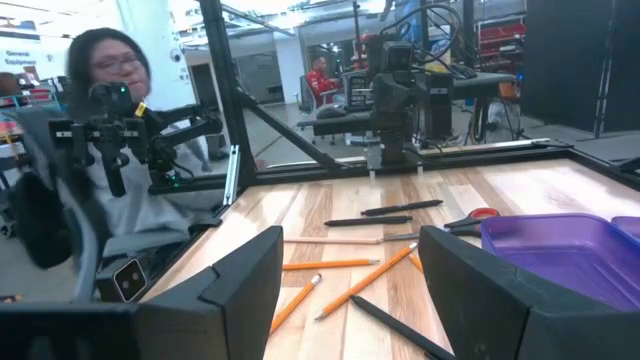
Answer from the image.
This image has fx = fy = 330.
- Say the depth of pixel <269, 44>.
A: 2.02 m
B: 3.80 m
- B
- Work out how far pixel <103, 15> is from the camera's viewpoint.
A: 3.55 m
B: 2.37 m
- A
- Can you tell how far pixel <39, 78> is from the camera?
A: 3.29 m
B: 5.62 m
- A
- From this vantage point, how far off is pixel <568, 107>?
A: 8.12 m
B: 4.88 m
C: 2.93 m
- C
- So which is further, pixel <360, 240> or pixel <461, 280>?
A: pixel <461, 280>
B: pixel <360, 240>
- B
